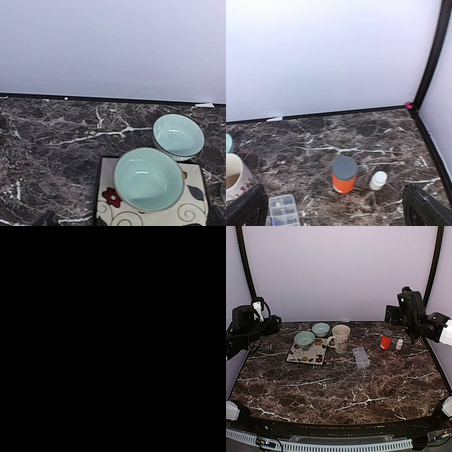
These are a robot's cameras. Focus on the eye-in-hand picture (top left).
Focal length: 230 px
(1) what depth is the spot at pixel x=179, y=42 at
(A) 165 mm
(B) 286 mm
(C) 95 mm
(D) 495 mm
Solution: (D) 495 mm
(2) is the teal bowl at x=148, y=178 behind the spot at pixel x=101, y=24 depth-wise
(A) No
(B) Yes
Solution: (A) No
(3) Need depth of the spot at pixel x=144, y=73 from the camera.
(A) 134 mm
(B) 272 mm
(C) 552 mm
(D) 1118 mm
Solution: (C) 552 mm
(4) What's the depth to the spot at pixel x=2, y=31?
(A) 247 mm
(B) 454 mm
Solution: (B) 454 mm
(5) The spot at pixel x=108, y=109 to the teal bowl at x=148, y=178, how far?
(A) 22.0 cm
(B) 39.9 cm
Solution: (A) 22.0 cm
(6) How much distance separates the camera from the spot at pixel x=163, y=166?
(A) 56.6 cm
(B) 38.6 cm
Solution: (B) 38.6 cm
